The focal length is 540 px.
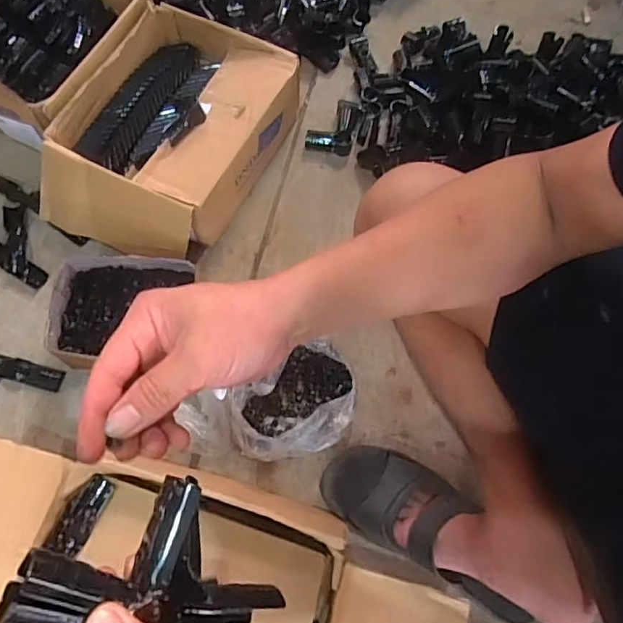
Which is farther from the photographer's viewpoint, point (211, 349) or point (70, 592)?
point (211, 349)

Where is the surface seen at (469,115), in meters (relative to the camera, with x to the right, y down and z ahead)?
(0.244, -0.306, 0.807)

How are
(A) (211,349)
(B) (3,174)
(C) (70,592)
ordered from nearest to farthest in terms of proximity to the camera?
(C) (70,592)
(A) (211,349)
(B) (3,174)

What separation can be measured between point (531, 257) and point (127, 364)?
29.4 centimetres

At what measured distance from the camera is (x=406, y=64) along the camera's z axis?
0.931 meters

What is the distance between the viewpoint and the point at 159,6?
2.730ft

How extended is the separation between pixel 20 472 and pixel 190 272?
0.324m

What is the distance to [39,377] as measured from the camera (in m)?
0.771

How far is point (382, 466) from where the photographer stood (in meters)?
0.726

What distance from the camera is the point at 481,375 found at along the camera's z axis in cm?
52.2

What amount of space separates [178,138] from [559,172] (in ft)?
1.877

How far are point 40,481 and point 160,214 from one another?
1.165 feet

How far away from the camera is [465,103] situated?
0.807 m

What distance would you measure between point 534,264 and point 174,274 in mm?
520

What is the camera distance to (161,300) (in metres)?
0.326

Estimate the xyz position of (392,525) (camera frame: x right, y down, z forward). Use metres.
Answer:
(0.096, 0.247, 0.684)

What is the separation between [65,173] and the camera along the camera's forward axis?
0.755 metres

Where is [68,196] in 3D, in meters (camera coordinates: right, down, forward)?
(-0.361, -0.173, 0.775)

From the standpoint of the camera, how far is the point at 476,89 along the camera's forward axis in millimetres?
810

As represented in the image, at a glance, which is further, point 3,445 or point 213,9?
point 213,9

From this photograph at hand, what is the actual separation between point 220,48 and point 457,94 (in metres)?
0.403

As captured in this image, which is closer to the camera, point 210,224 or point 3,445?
point 3,445

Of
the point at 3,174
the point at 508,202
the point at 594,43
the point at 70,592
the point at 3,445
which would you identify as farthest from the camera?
the point at 594,43
